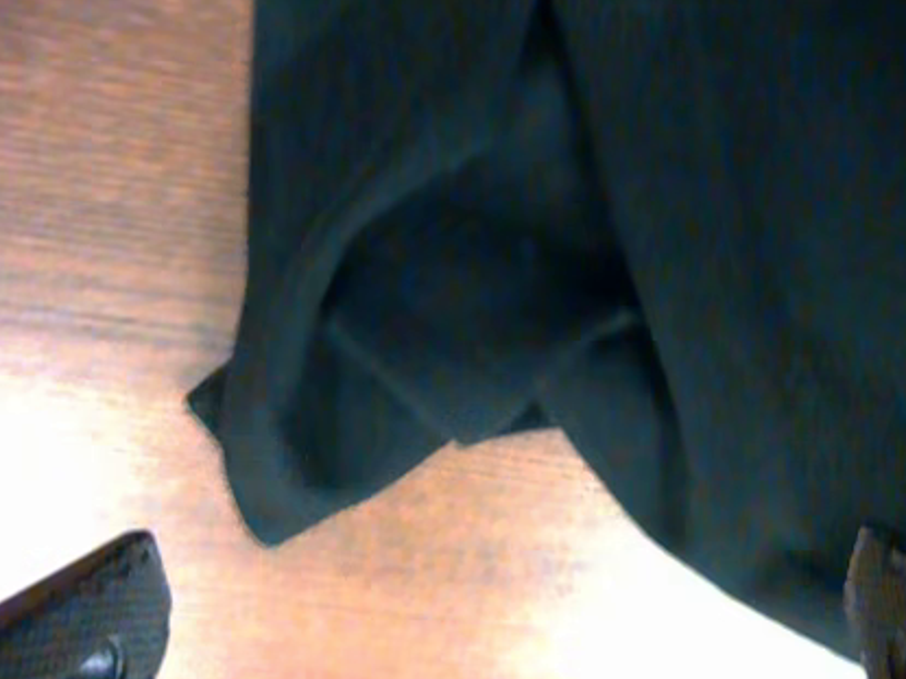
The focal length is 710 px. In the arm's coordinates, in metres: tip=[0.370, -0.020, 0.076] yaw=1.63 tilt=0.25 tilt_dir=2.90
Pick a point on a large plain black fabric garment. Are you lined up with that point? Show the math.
Large plain black fabric garment: pixel (725, 193)
Spot straight below the gripper: (485, 384)
Gap right in the picture ≈ 0.060 m
Gap up in the picture ≈ 0.047 m
Picture right, in the arm's axes = (cos(yaw), sin(yaw)) = (cos(1.63), sin(1.63)) = (-0.059, 0.998)
Picture up, in the arm's axes = (-sin(yaw), cos(yaw)) = (-0.998, -0.059)
Move = gap right × picture right + gap up × picture up = 0.060 × (-0.059, 0.998) + 0.047 × (-0.998, -0.059) = (-0.050, 0.057) m
New position = tip + move = (0.370, -0.020) + (-0.050, 0.057) = (0.320, 0.037) m
Distance to move = √((-0.050)² + 0.057²) = 0.076 m
Lined up (within 0.02 m)? 0.076 ≥ 0.02, so no
